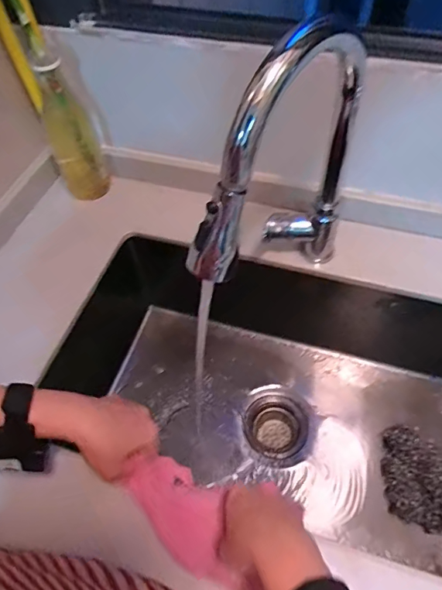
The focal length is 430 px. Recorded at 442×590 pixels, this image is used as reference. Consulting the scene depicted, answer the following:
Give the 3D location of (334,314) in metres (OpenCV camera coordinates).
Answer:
(0.256, 0.044, 0.972)

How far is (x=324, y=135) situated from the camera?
22.89 inches

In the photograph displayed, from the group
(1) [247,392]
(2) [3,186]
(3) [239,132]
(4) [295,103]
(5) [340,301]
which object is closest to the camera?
(3) [239,132]

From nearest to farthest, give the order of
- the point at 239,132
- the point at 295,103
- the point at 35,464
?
the point at 239,132 < the point at 35,464 < the point at 295,103

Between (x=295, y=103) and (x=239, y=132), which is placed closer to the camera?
(x=239, y=132)

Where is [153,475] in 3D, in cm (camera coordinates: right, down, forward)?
(-7.6, 20.4, 49.4)

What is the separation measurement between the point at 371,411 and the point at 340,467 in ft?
0.367

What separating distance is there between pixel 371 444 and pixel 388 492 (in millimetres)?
75

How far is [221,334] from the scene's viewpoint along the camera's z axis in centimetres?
83.7

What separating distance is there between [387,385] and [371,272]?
0.210 metres

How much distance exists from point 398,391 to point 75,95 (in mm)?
715

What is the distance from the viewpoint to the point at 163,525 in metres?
0.458

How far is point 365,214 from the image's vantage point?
68.8cm

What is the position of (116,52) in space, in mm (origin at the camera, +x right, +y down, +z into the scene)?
(-143, -332, 584)

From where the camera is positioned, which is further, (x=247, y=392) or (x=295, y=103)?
(x=247, y=392)

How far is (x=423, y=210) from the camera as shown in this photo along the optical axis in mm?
663

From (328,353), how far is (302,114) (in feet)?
1.465

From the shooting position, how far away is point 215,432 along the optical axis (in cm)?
73.9

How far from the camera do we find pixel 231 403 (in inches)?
30.18

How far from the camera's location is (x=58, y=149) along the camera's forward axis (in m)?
0.714

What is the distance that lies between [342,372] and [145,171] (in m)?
0.507

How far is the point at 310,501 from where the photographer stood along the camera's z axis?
26.52 inches

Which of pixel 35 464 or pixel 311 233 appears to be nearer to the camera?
pixel 35 464
